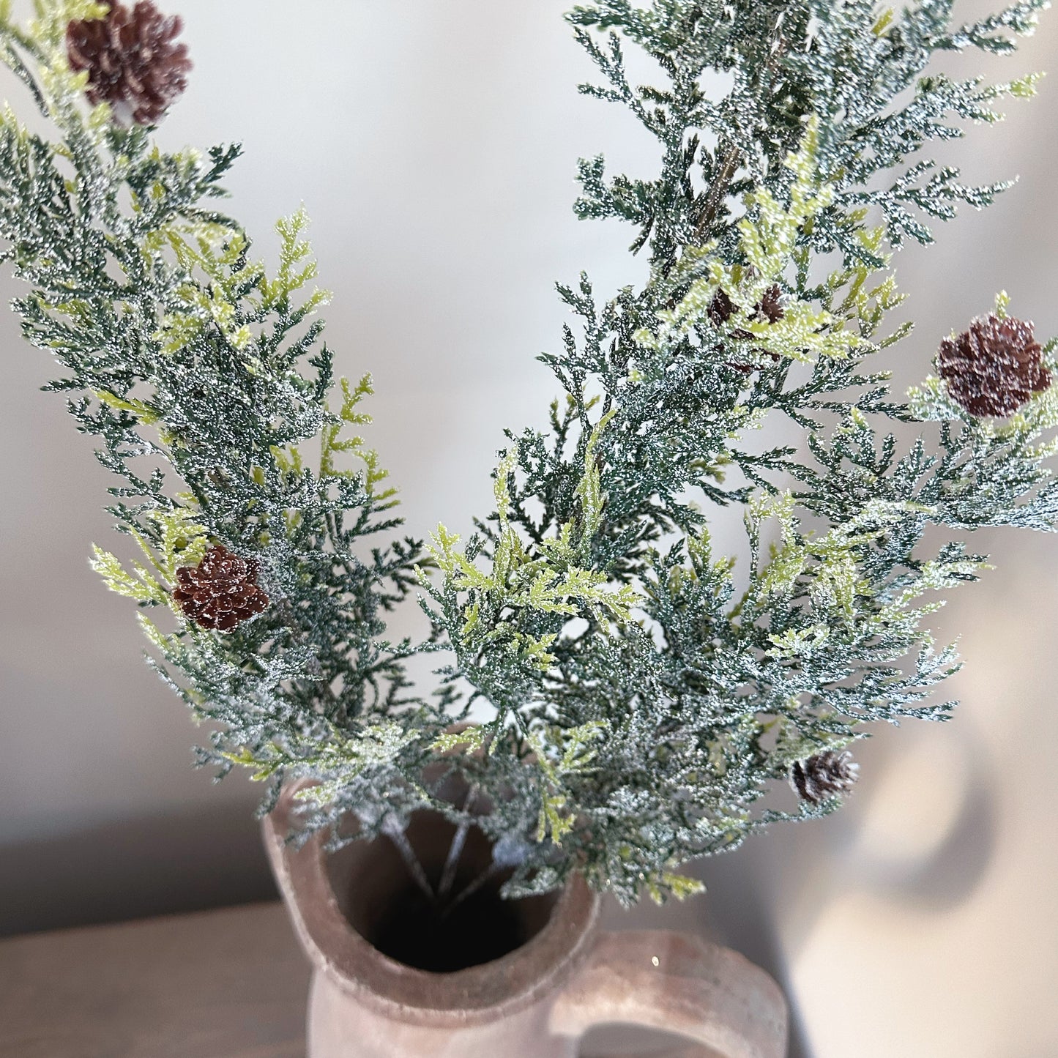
Is pixel (288, 848) located more distant from the camera compared to pixel (797, 99)?
a: Yes
b: No

a

the depth at the brown pinecone at pixel (993, 365)?
a: 44 inches
b: 11 inches
c: 86 inches
d: 22 inches

b

Tell me the distance from the viewpoint to pixel (775, 39).
a: 11 inches
b: 20 inches
c: 7 inches
d: 4 inches

a

Depth of pixel (901, 491) from the viewer?
a: 57 inches
b: 21 inches
c: 13 inches
d: 35 inches

c

Estimate, in the real 3D scene, the distance from pixel (288, 848) to the brown pinecone at pixel (993, 365).
a: 12 inches
b: 6 inches
c: 22 inches

a

If you measured straight from pixel (901, 491) to pixel (797, 99) with a ruler, what would you get?
a: 20 inches
b: 9 inches
c: 4 inches

c

